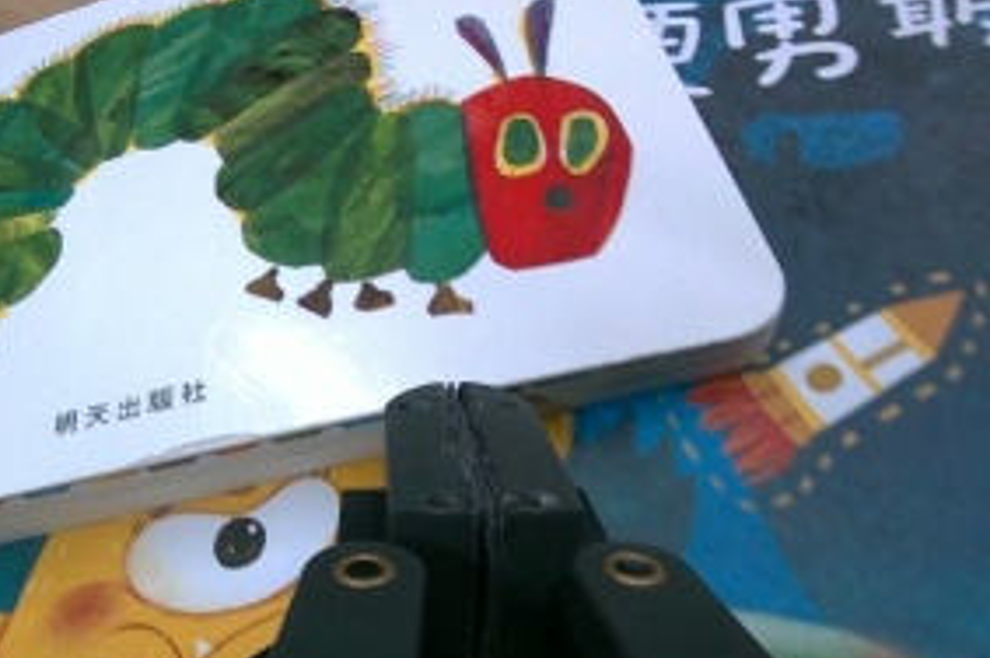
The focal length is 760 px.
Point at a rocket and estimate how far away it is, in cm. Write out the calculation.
Location: (774, 407)
Edges: (724, 436), (944, 344)
Apparent size = √((944 - 724)² + (436 - 344)²) = 238 px
Actual size ≈ 3.4 cm
Distance from the camera = focal length · actual size / apparent size = 760 · 3.4 / 238 = 10.9 cm
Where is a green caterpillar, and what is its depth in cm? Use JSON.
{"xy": [239, 75], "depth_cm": 15.2}
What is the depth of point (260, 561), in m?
0.12
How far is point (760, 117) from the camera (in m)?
0.13
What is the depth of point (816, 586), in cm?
9.6
